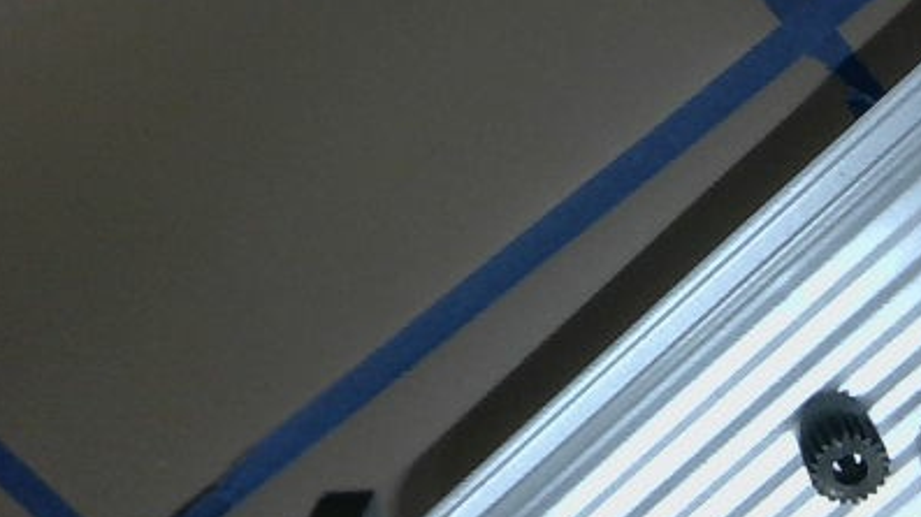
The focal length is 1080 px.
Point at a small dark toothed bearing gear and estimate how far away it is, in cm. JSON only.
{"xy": [845, 457], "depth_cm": 28.9}
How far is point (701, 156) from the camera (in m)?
0.276
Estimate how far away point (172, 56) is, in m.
0.268
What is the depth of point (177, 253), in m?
0.278
